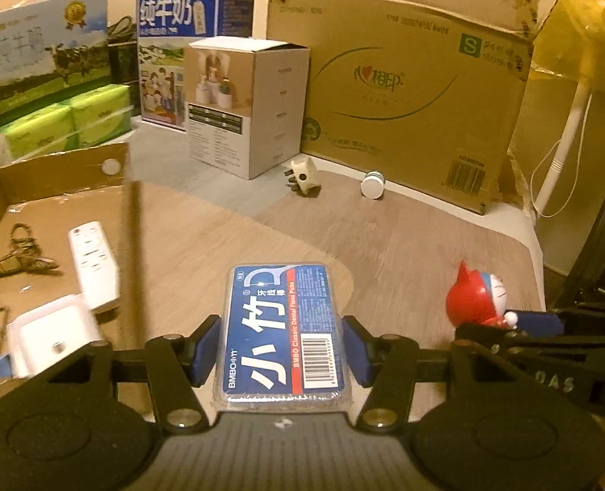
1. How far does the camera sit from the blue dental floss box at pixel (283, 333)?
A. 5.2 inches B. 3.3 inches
A.
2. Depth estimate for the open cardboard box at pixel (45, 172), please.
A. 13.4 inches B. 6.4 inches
A.
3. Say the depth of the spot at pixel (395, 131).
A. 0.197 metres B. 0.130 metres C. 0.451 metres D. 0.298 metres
C.
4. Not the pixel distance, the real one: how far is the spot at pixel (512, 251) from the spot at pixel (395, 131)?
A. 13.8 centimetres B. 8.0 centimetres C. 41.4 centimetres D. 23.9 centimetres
D.
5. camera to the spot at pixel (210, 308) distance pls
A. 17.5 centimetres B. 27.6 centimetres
B.
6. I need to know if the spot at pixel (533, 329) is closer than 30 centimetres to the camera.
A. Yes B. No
A.
